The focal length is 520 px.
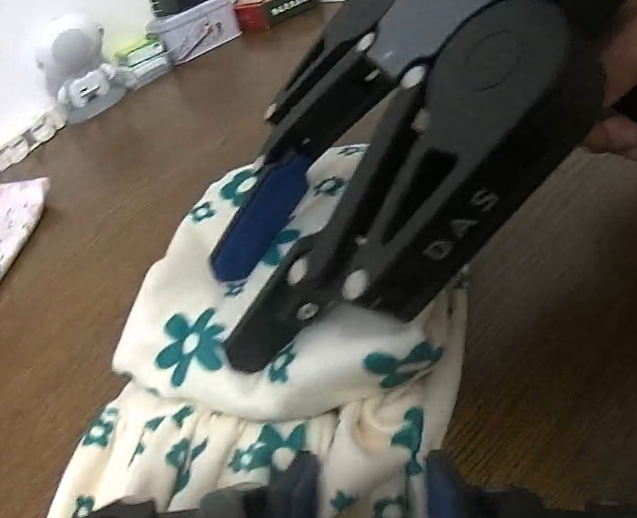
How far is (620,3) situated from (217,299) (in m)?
0.166

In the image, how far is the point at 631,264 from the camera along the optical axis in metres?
0.205

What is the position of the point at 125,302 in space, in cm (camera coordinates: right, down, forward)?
(-10.8, 2.1, 27.7)

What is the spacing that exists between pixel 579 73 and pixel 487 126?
0.078 ft

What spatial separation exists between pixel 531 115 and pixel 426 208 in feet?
0.101

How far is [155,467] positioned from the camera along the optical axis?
15.9 cm

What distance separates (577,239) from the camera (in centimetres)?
22.4

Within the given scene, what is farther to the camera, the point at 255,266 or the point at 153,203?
the point at 153,203

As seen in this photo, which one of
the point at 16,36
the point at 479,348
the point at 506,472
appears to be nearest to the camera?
the point at 506,472

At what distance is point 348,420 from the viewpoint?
6.07 inches

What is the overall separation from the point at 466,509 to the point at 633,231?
18.8 cm

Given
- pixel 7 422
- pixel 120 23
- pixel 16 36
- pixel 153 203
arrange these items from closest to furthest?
pixel 7 422
pixel 153 203
pixel 16 36
pixel 120 23

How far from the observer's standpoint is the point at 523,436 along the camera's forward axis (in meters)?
0.161

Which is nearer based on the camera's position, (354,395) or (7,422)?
(354,395)

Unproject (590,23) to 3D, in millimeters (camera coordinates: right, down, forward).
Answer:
(61, -59, 103)

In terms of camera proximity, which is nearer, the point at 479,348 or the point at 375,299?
the point at 375,299

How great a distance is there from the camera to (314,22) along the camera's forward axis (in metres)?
0.611

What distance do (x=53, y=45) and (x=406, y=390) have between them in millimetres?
579

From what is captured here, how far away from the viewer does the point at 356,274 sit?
0.406ft

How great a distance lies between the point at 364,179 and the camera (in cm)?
13.6

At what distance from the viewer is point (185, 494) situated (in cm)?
15.2

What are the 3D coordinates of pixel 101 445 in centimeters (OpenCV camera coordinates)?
(-8.1, 6.5, 17.1)

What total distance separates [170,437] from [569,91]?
15.9 centimetres
